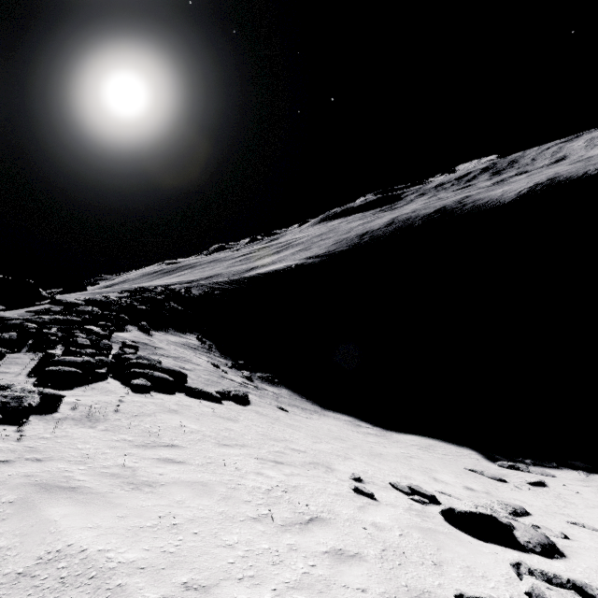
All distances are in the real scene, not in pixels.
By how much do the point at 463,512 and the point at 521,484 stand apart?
10.6m

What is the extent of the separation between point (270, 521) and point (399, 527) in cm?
300

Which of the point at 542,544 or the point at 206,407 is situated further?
the point at 206,407

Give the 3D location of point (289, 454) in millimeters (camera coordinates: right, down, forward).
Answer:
(-328, 5207, 10008)

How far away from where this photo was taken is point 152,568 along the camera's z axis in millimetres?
3406

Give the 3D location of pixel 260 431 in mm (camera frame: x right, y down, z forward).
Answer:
(-1537, 5241, 11852)

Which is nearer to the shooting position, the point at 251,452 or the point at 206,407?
the point at 251,452

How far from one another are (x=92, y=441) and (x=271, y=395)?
43.2 feet

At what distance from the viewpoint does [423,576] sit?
15.3 feet

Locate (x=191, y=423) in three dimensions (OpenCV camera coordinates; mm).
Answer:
(-3576, 4133, 9906)

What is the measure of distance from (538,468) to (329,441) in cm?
1244

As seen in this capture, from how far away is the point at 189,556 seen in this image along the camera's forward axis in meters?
3.78

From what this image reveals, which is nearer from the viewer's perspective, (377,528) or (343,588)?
(343,588)

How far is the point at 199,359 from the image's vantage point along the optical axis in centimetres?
2080

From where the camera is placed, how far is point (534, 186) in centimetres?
6362

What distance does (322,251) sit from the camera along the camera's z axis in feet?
245

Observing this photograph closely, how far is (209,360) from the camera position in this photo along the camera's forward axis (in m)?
21.8

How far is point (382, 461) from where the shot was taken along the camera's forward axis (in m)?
13.3

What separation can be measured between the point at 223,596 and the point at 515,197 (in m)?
80.5

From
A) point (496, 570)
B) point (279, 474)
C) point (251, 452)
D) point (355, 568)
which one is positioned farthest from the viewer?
point (251, 452)

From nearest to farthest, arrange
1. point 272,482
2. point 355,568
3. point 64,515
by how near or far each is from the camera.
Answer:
point 64,515, point 355,568, point 272,482

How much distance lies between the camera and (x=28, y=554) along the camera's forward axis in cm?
338

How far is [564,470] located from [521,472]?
283 centimetres
